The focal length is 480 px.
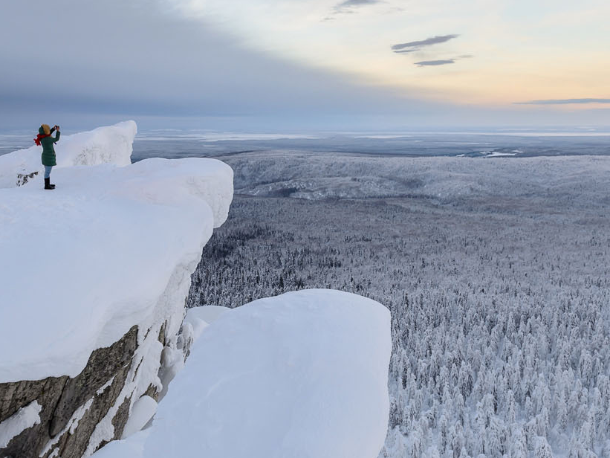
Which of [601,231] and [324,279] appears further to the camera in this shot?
[601,231]

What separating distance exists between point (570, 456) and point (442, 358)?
22.8 feet

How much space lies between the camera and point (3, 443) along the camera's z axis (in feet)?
21.3

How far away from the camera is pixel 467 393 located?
1888 centimetres

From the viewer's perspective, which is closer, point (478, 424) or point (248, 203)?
point (478, 424)

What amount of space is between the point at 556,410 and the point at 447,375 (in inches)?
143

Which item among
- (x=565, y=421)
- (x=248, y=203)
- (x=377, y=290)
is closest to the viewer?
(x=565, y=421)

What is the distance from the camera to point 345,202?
79.5 meters

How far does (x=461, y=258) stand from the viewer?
42.7 meters

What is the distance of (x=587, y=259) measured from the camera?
40.9m

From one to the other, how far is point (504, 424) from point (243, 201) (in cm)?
6517

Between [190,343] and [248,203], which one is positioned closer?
[190,343]

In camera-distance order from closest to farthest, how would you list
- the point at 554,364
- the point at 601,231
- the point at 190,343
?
the point at 190,343 → the point at 554,364 → the point at 601,231

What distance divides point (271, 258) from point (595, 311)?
79.3 feet

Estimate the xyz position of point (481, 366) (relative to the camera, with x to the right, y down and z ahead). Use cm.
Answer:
(686, 550, 2026)

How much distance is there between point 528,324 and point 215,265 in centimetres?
2414

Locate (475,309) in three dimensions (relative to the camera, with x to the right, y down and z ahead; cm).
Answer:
(918, 448, 2797)

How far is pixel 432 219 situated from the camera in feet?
205

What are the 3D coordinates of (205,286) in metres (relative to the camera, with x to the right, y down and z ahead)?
(-7.21, 4.14, 33.39)

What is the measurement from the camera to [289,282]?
35.4 m

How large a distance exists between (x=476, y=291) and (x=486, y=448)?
1812cm

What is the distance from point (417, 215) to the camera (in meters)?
66.0

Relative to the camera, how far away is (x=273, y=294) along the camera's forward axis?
3248 cm
